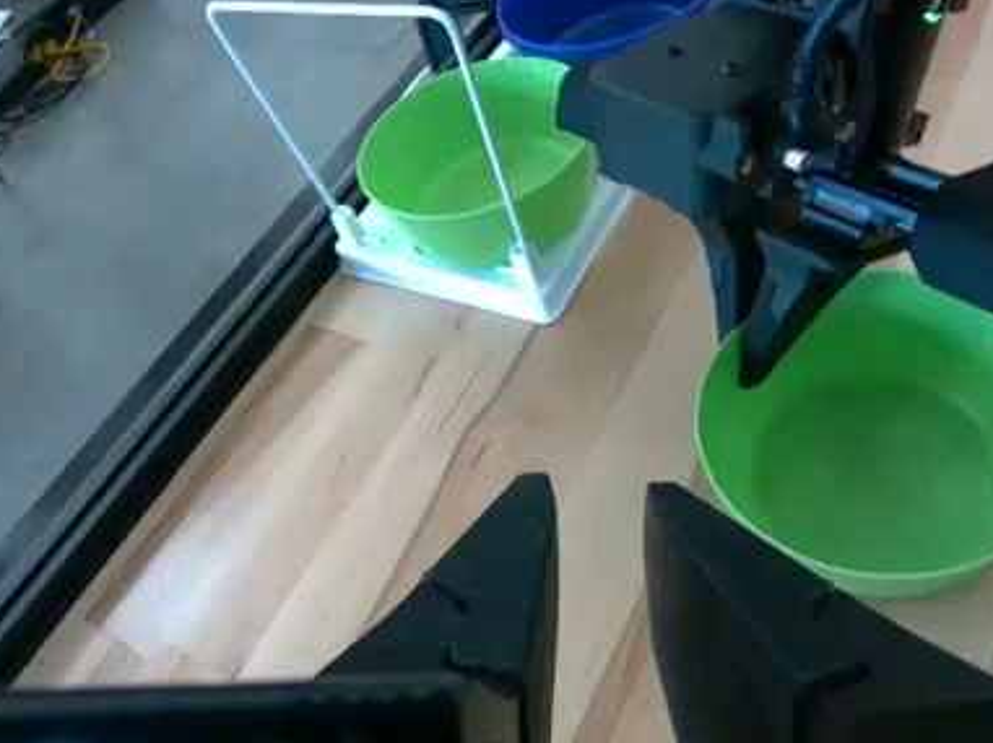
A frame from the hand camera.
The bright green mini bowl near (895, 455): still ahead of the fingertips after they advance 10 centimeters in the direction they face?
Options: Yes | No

Yes

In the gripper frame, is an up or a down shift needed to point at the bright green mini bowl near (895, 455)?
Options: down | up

down

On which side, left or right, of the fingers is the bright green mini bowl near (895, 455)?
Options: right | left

right

